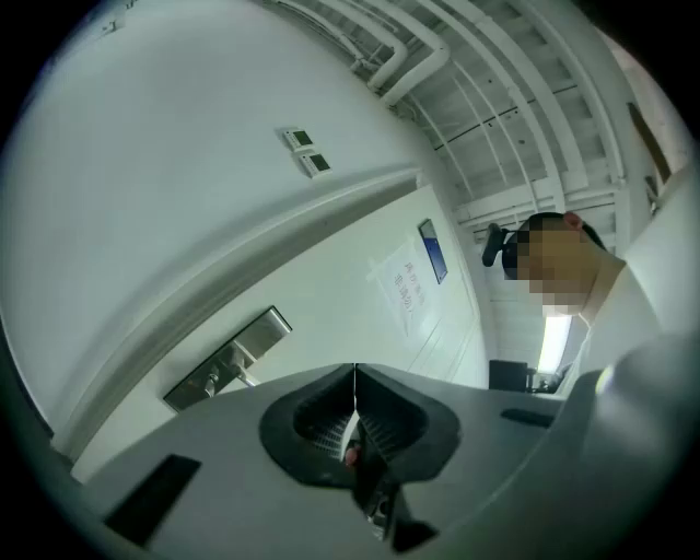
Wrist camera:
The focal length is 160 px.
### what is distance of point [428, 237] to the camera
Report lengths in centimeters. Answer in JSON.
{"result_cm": 65.3}

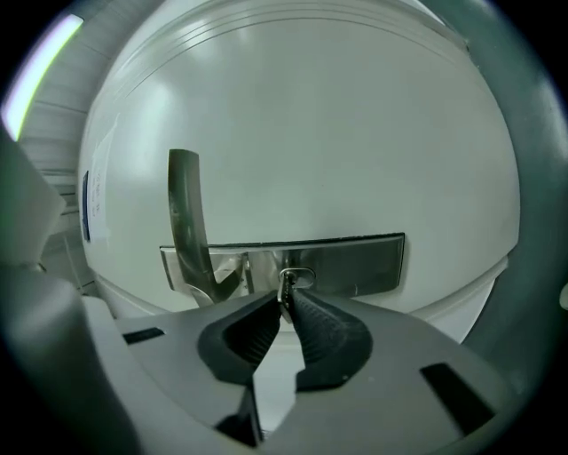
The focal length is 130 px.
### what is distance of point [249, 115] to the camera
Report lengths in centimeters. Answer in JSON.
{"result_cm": 12.3}

